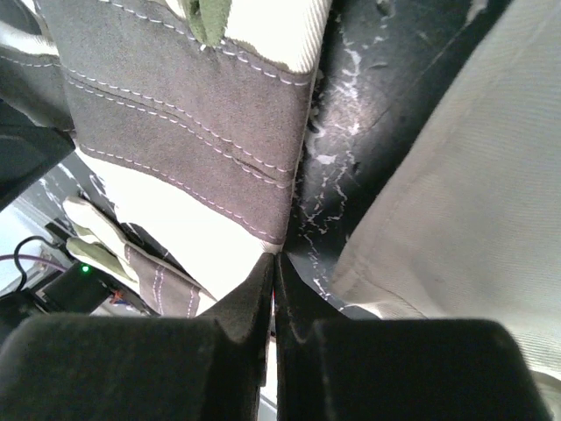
> Estimate the true distance between the spot at pixel (379, 17) and the spot at pixel (362, 17).
Roughly 0.004 meters
> Which of these two is further from the camera: the spot at pixel (379, 17), the spot at pixel (433, 326)?
The spot at pixel (379, 17)
> Which has the lower depth value, the spot at pixel (233, 253) or the spot at pixel (362, 17)?
The spot at pixel (362, 17)
> Compute the depth of the spot at pixel (293, 324) in camera coordinates.
Roughly 0.072 meters
> How much depth separates the spot at pixel (518, 150) from the spot at pixel (443, 298)?
Roughly 0.033 meters
> How far is the spot at pixel (233, 253) from the spot at pixel (443, 298)?
Roughly 0.095 meters
> Can you measure the spot at pixel (293, 324) to the spot at pixel (518, 150)?
Roughly 0.060 meters
